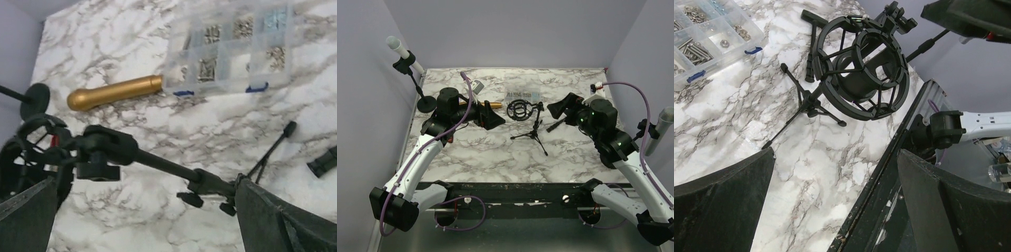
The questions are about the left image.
the stand at pixel x=219, y=187/the gold microphone at pixel x=115, y=92 closer to camera: stand
3D dist the gold microphone at pixel x=115, y=92 to the stand at pixel x=219, y=187 (millimetres): 335
camera depth of the spot at x=169, y=120 (millimetres): 540
the spot at x=80, y=216 depth value (millimetres): 586
real distance the spot at x=257, y=15 to the spot at x=232, y=165 (millimetres): 241
range to the spot at x=199, y=215 (millimetres): 454
